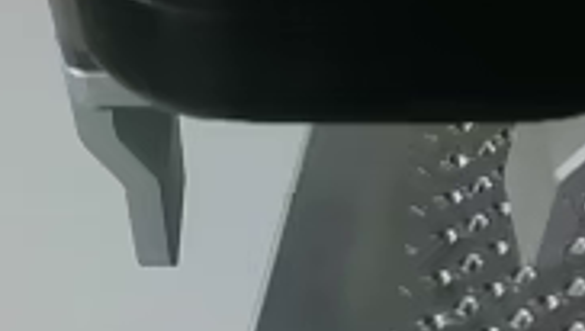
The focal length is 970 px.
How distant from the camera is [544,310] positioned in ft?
1.191

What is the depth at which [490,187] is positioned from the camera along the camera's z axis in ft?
1.304

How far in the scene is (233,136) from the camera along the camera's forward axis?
408mm

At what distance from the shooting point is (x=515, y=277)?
370 mm

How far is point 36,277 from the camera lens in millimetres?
353

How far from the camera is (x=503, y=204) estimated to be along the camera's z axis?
1.289 ft

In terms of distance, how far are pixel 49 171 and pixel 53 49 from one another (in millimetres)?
74

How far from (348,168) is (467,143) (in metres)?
0.054

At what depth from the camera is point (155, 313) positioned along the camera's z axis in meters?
0.349

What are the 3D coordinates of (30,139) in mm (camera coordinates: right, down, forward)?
(-107, -10, 396)

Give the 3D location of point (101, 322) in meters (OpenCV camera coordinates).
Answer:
(-0.068, 0.056, 0.344)

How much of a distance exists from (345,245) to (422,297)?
0.035 m

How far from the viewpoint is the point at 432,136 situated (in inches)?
16.24

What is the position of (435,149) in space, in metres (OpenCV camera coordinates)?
(0.060, -0.007, 0.408)

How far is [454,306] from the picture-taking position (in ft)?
1.180
